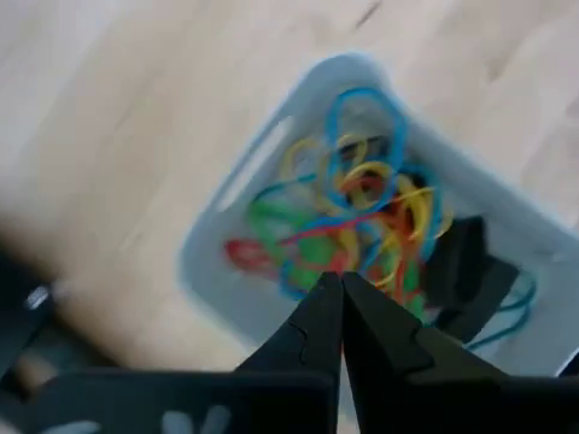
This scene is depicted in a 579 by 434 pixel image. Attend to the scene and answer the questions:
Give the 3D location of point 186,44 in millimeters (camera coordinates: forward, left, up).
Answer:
(262, 69, 116)

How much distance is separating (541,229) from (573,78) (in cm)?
11.0

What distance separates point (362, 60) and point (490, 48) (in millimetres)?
125

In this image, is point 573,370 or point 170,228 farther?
point 170,228

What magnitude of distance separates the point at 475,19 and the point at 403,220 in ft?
0.464

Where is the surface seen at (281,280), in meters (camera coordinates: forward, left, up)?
(0.247, 0.005, -0.040)

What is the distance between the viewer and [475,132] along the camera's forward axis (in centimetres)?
24.9

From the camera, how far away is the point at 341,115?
23.8 cm

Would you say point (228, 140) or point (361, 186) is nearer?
point (361, 186)

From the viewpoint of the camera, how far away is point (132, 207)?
0.265 metres

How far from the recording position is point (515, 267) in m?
0.222

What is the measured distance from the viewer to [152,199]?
264 mm

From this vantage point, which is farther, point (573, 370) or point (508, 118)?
point (508, 118)

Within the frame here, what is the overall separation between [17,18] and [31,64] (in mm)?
33

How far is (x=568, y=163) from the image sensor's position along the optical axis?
0.804 ft

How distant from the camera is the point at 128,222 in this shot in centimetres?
26.6

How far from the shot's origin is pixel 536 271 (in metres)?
0.241

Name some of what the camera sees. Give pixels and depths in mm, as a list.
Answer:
- bin [263, 211]: 240 mm
